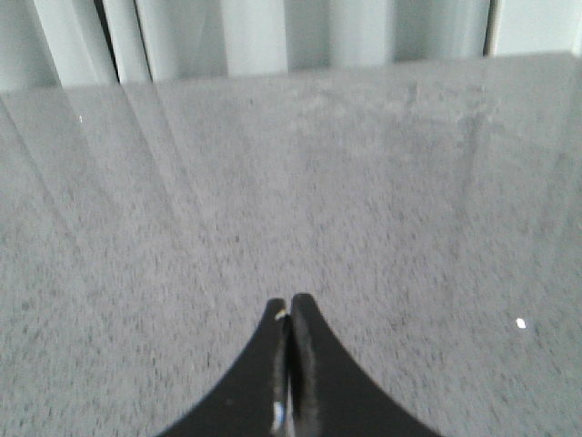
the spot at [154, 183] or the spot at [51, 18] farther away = The spot at [51, 18].
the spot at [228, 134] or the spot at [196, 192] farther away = The spot at [228, 134].
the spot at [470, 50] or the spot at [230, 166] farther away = The spot at [470, 50].
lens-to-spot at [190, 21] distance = 28 inches.
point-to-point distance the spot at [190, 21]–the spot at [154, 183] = 14 inches.
